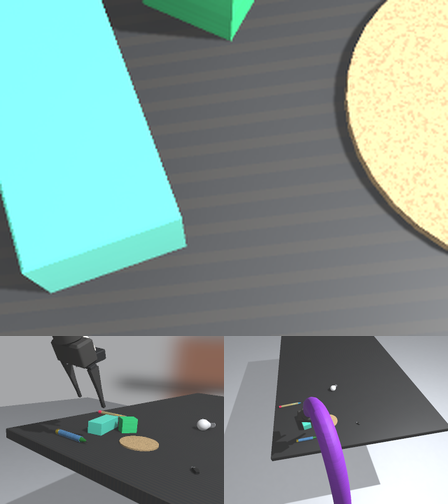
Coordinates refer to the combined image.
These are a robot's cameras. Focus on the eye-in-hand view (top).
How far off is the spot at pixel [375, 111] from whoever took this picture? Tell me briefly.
Depth: 8.5 inches.
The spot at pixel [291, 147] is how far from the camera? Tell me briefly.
I'd estimate 8.5 inches.
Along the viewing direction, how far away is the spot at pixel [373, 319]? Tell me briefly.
The depth is 7.9 inches.
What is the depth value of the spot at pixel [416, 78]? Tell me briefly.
Around 8.6 inches.
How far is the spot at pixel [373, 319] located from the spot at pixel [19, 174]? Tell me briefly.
Looks like 4.2 inches.
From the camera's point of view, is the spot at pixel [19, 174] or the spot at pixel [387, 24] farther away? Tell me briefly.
I'd go with the spot at pixel [387, 24].
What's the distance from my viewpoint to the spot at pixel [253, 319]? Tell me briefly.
It's roughly 7.8 inches from the lens.
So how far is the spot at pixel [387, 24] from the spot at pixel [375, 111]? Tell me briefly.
~1.2 inches
